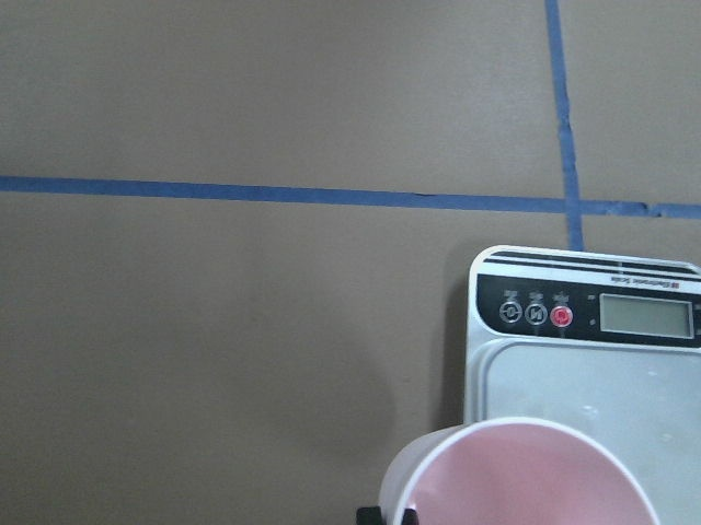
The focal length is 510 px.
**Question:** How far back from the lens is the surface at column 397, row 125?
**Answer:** Roughly 33.5 centimetres.

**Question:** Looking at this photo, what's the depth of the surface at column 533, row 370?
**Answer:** Roughly 27.0 centimetres.

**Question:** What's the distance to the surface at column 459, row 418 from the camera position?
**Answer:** Roughly 29.4 centimetres.

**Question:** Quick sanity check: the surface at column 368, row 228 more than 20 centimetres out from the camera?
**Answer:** Yes.

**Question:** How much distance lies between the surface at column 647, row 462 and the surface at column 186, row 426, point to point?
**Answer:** Roughly 24.6 centimetres.

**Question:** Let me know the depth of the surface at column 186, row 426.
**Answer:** Roughly 28.4 centimetres.

